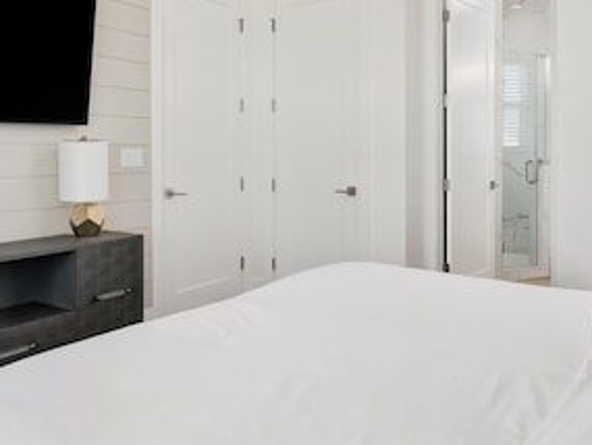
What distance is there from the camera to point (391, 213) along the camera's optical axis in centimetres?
400

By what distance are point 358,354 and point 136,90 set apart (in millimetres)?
2653

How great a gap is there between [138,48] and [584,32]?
8.30ft

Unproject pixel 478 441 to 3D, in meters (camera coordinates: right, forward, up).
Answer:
(0.31, 1.09, -0.37)

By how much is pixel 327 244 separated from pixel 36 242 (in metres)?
1.88

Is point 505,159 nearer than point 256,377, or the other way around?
point 256,377

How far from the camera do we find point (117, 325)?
325 centimetres

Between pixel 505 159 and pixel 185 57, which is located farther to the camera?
pixel 505 159

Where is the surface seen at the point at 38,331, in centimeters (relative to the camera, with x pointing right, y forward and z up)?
(-115, 289, -48)

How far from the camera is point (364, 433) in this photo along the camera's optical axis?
113cm

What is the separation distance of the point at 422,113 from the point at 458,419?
3.15 m

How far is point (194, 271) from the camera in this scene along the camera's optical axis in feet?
13.7

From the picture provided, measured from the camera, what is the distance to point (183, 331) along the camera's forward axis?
1776mm

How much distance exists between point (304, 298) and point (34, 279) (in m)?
1.74

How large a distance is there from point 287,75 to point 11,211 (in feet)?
6.75

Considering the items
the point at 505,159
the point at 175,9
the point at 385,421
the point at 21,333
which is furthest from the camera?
the point at 505,159

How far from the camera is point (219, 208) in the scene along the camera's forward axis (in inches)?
171

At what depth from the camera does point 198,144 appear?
13.6 feet

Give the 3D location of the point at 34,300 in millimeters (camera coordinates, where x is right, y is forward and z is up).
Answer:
(-1310, 3229, -379)

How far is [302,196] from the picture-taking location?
4.36m

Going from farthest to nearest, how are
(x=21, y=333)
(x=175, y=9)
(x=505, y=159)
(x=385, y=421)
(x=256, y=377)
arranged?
(x=505, y=159) → (x=175, y=9) → (x=21, y=333) → (x=256, y=377) → (x=385, y=421)

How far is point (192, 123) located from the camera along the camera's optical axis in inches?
161

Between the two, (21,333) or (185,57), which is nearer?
(21,333)
